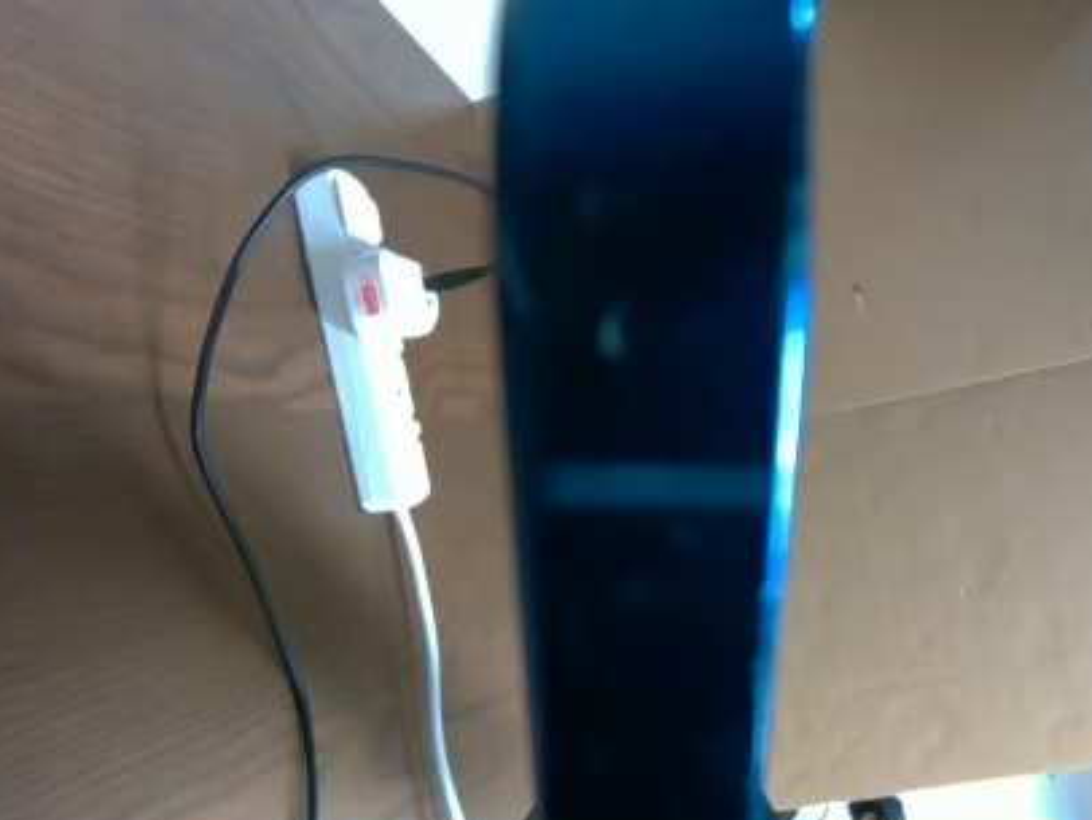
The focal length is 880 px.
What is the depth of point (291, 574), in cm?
44.1
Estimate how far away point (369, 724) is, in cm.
49.2
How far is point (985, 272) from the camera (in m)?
0.860
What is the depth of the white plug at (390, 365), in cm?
53.6
